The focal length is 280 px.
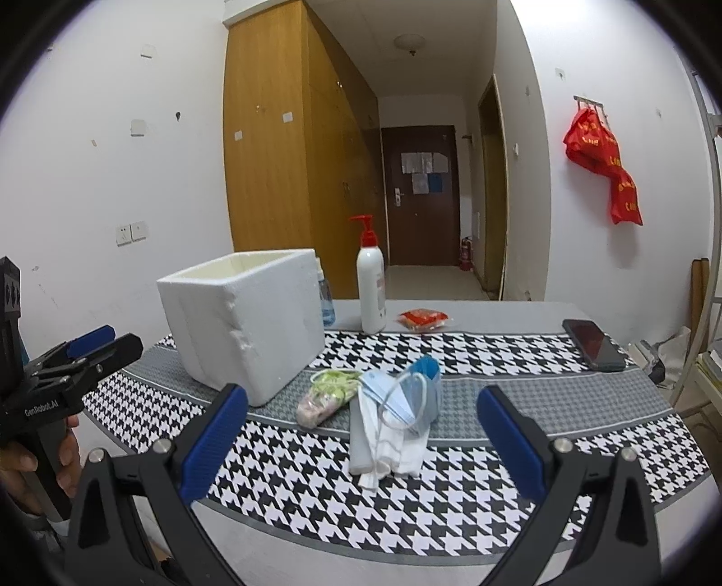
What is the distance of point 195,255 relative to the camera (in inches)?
52.54

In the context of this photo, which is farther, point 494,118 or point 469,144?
point 469,144

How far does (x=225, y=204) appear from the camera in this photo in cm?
153.4

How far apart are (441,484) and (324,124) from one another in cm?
193.6

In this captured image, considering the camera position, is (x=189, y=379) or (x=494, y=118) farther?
(x=494, y=118)

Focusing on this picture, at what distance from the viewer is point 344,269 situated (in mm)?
2092

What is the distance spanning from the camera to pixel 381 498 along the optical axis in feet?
0.63

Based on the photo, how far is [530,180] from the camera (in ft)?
4.12

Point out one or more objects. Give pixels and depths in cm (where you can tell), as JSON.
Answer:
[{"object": "small clear blue-tinted bottle", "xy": [326, 304]}, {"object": "white foam box", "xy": [243, 325], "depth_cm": 27.6}, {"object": "dark brown door", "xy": [419, 169], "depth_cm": 344.2}]

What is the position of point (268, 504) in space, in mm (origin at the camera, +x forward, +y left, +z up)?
(185, 81, -172)

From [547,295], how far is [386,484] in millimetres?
1381

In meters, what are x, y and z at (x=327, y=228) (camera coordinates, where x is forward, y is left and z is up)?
(1.733, 0.218, 0.509)

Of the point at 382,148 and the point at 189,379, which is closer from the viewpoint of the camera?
the point at 189,379

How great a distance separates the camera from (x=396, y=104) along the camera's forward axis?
10.286ft

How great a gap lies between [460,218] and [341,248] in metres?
2.33

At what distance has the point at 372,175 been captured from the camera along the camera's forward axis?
9.570 ft

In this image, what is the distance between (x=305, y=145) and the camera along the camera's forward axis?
1321 millimetres

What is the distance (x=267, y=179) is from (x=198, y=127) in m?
0.58
